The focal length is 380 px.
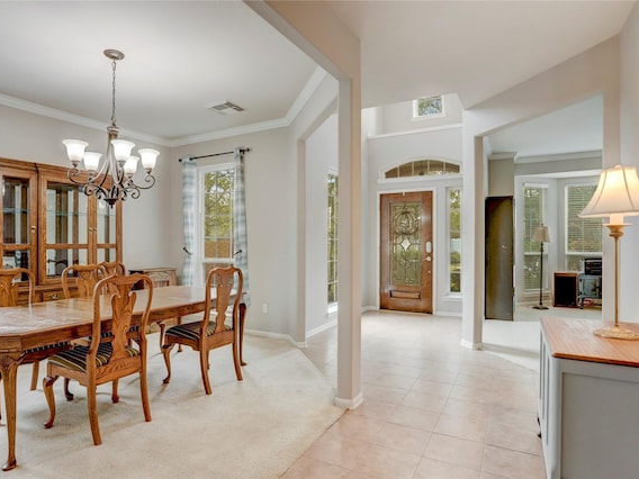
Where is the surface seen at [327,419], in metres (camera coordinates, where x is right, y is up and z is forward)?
(0.06, -1.26, 2.69)

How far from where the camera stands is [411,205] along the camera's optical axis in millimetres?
6892

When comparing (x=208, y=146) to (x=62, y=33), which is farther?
(x=208, y=146)

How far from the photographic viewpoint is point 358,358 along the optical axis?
299cm

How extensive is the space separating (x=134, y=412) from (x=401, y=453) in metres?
1.91

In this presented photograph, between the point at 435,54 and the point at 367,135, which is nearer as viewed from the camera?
the point at 435,54

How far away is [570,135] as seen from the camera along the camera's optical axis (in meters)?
5.52

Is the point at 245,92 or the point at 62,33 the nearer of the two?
the point at 62,33

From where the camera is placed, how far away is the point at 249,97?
13.7 ft

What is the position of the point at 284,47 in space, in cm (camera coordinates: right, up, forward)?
(-29, 156, 311)

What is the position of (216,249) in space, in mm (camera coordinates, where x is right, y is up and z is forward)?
(-1542, -143, 5724)

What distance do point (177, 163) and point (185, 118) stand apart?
3.98 ft

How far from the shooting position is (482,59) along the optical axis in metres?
3.33

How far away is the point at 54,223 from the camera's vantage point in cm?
423

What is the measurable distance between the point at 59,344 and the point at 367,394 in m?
2.43

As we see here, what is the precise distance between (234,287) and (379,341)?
6.61 ft

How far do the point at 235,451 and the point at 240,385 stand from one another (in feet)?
3.53

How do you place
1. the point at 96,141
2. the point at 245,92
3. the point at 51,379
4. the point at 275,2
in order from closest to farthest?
1. the point at 275,2
2. the point at 51,379
3. the point at 245,92
4. the point at 96,141

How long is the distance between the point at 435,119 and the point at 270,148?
3.73 m

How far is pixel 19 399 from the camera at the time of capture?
298cm

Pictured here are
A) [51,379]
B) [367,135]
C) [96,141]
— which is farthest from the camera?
[367,135]

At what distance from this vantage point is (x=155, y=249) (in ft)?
19.1

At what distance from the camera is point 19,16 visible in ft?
8.56
